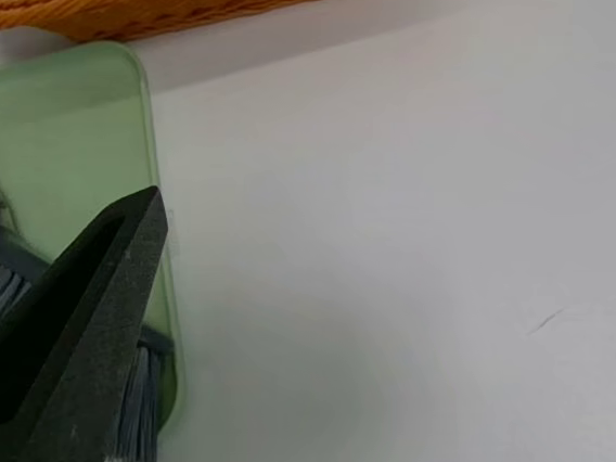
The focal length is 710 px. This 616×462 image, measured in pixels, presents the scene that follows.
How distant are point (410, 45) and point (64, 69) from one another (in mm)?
232

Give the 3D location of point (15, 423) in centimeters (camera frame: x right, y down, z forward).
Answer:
(-3.0, 2.0, 7.5)

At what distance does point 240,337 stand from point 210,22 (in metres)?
0.218

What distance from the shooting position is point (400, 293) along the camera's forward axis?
0.392 m

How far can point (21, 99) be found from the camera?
48.7 cm

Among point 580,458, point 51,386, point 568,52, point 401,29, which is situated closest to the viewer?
point 51,386

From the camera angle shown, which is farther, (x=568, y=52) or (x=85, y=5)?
(x=568, y=52)

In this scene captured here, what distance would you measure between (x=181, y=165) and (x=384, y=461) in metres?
0.218

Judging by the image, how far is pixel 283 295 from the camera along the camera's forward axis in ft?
1.331

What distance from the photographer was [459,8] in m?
0.453

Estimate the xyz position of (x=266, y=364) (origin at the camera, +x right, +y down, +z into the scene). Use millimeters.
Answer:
(-22, 74, 393)

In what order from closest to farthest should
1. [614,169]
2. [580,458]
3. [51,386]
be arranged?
1. [51,386]
2. [580,458]
3. [614,169]

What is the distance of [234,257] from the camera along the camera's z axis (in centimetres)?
42.0

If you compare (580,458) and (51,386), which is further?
(580,458)

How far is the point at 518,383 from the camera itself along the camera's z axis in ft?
1.189

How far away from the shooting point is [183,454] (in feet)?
1.259

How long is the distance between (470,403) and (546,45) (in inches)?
8.98

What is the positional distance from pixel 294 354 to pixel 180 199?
0.403 ft

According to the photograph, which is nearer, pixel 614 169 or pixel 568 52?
pixel 614 169

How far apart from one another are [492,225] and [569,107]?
90mm

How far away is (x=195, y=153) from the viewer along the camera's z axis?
1.478 ft

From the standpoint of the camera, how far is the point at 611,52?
16.57 inches

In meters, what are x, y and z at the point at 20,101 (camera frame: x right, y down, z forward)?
(-0.190, -0.086, 0.486)
